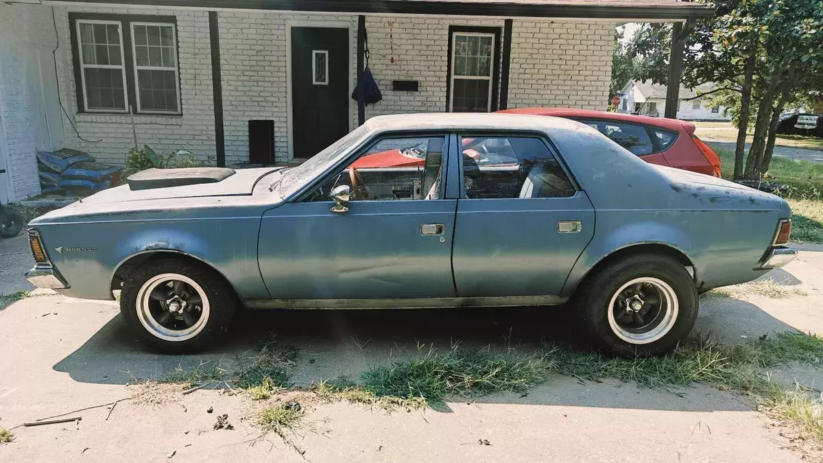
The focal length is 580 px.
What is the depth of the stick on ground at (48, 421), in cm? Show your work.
Edge pixels: (22, 424), (82, 418)
True span ≈ 32.9 cm
Span in pixels = √((82 − 22)² + (424 − 418)²) = 60 px
Distance from the camera = focal length × true span / span in pixels = 580 × 32.9 / 60 = 318.0 cm
